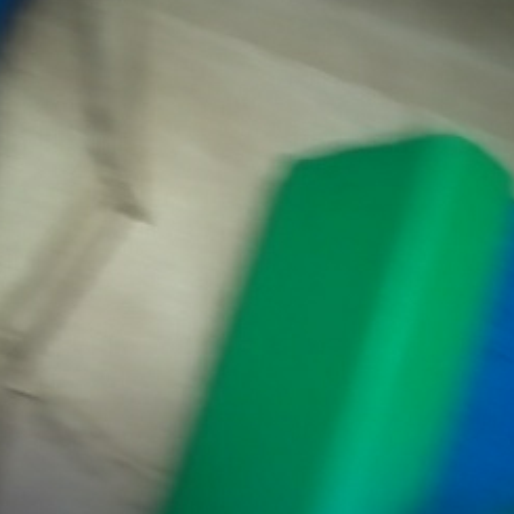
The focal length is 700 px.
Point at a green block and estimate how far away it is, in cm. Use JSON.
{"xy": [351, 340], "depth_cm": 7.8}
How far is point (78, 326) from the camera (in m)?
0.10
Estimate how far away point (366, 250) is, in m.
0.08
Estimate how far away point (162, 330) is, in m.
0.10
